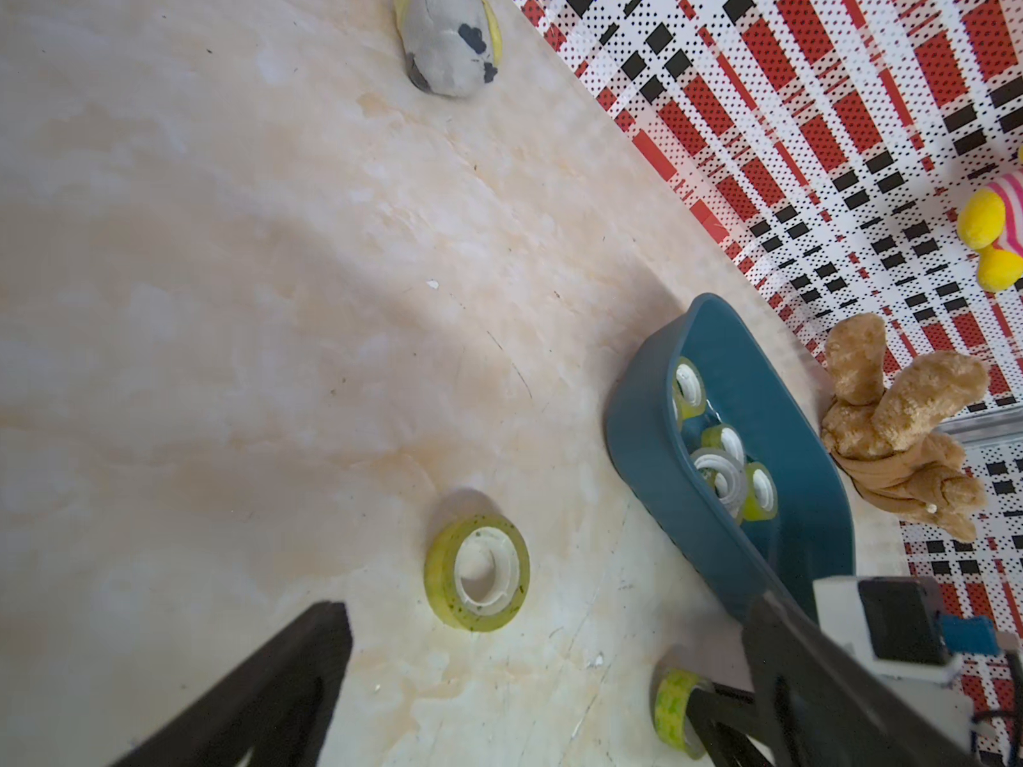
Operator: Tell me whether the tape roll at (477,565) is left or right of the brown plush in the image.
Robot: left
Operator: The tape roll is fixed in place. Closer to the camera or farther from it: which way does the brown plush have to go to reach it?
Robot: closer
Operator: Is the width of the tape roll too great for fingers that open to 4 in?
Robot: no
